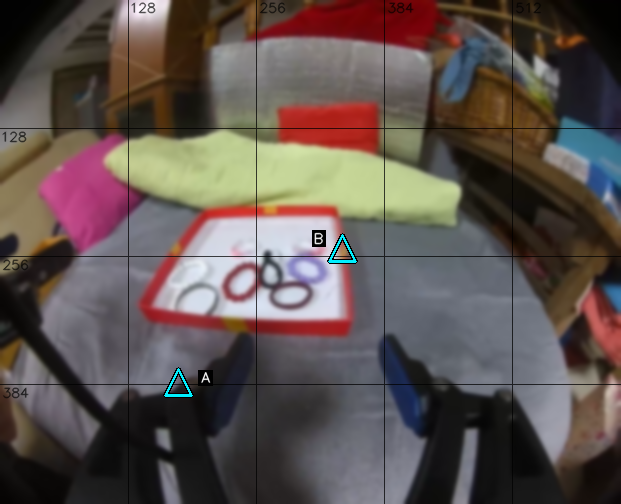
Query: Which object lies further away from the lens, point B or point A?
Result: Point B.
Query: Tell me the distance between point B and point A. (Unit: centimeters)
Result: ~28.3 centimeters.
